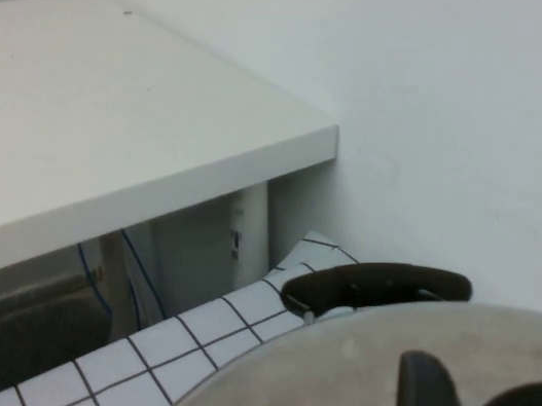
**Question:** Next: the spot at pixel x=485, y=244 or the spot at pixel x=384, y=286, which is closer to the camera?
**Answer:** the spot at pixel x=384, y=286

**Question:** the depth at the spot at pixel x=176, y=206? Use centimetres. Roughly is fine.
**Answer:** roughly 50 centimeters

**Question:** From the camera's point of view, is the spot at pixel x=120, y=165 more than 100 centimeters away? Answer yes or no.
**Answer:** no

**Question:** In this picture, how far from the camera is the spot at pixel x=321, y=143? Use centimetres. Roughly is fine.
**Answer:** roughly 55 centimeters

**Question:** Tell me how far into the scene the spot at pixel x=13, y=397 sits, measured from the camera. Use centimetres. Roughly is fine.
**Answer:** roughly 39 centimeters

